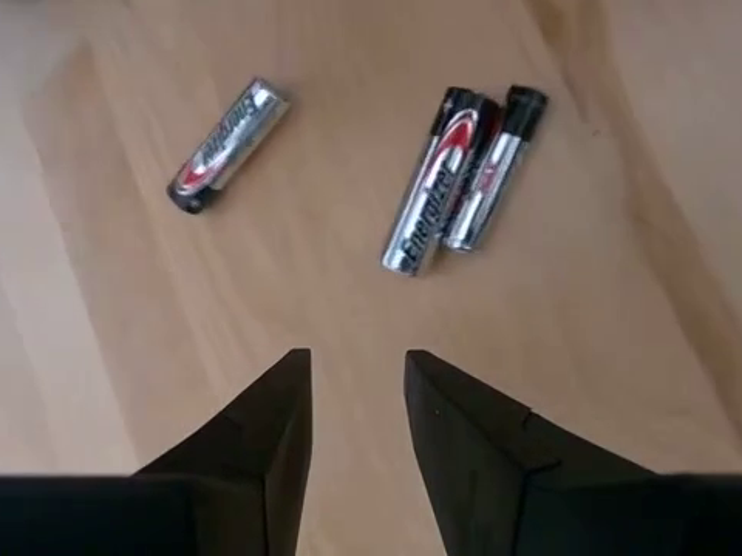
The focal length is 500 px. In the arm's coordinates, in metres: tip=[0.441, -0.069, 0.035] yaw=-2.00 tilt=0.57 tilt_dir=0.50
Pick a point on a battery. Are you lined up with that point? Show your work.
Battery: at (260, 107)
Going straight down, the gripper lands at: (421, 347)
Offset right in the picture ≈ -0.048 m
Offset up in the picture ≈ 0.073 m
Picture right, in the arm's axes = (cos(yaw), sin(yaw)) = (cos(-2.00), sin(-2.00)) = (-0.416, -0.909)
Picture up, in the arm's axes = (-sin(yaw), cos(yaw)) = (0.909, -0.416)
Move = offset right × picture right + offset up × picture up = -0.048 × (-0.416, -0.909) + 0.073 × (0.909, -0.416) = (0.086, 0.013) m
Target = tip + move = (0.441, -0.069) + (0.086, 0.013) = (0.527, -0.056) m
Distance to move = √(0.086² + 0.013²) = 0.087 m
Lined up (within 0.02 m)? 0.087 ≥ 0.02, so no
